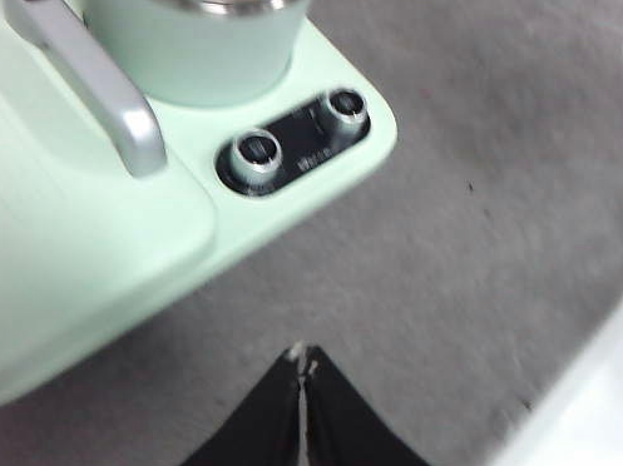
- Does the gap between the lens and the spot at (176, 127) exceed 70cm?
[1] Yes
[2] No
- 2
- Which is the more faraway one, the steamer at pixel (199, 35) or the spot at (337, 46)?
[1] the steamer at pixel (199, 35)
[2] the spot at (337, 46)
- 2
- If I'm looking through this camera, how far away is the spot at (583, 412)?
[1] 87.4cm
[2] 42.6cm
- 2
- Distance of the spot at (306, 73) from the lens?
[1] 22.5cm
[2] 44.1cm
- 2
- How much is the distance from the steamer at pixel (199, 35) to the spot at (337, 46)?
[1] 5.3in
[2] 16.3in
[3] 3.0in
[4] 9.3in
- 4
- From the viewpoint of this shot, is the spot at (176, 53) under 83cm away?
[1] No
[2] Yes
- 2
